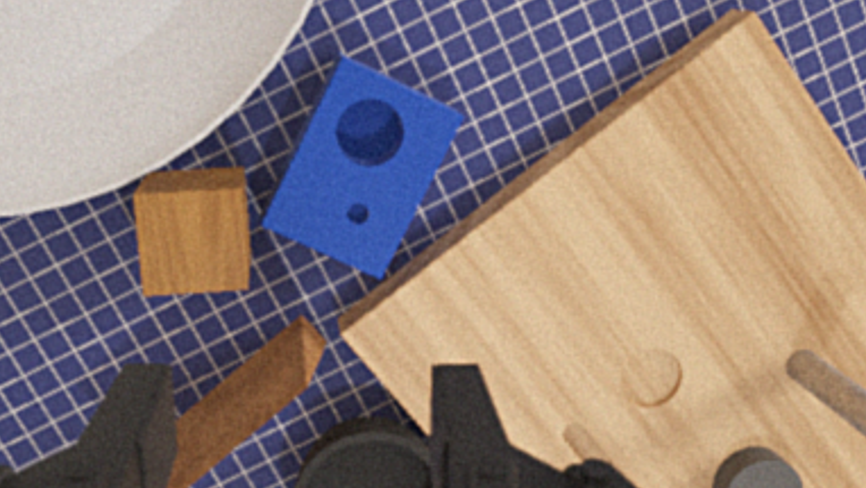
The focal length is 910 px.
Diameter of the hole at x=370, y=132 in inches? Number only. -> 0.9
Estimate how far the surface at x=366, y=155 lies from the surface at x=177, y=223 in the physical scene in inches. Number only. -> 2.8
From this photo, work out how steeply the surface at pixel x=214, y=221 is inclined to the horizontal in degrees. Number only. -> 0
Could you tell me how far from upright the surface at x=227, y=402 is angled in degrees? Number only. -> 0
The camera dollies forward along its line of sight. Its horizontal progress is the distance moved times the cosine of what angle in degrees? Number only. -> 70
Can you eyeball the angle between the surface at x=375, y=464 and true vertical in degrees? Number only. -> 90
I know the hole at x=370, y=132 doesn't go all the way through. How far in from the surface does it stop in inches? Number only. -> 0.5
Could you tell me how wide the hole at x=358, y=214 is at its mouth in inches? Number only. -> 0.3
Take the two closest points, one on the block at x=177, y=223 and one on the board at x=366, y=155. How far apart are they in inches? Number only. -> 0.2
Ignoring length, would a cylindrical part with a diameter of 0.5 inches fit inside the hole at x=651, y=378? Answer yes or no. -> Yes
